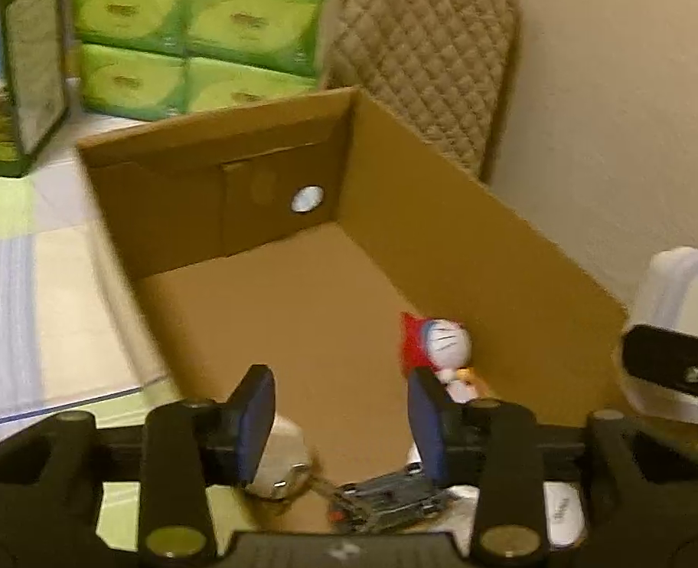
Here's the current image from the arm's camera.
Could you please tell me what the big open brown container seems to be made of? It seems to be made of cardboard.
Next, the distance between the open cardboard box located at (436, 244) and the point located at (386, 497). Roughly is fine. 174mm
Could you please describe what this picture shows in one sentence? A black two-fingered gripper is held over an open brown box containing a few small items, including a red and white figure and a dark toy-like object, with green boxes and a quilted chair back behind it.
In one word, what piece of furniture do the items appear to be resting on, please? Table
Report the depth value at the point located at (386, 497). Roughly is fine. 299mm
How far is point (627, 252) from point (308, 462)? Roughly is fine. 691mm
